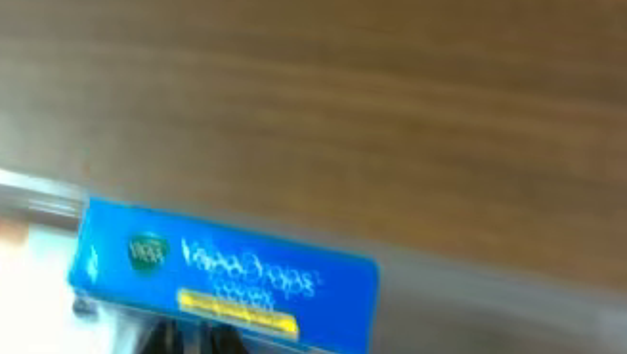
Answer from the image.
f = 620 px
What distance is the surface at (381, 154) from the camera at? 0.294 m
How far away from the viewer does the surface at (276, 230) sit? 0.285 m
What distance separates the surface at (106, 10) from the surface at (381, 154)? 0.163 m
Tell me how far it is between the surface at (467, 58) and the surface at (243, 106). 0.108 m
What's the length of the vector from the surface at (276, 230) to the surface at (41, 23)? 0.172 m
Could you estimate how far the surface at (106, 10) is from the camera? 0.316 m
How far is the surface at (467, 58) from me, looking through this camera? 0.306 m
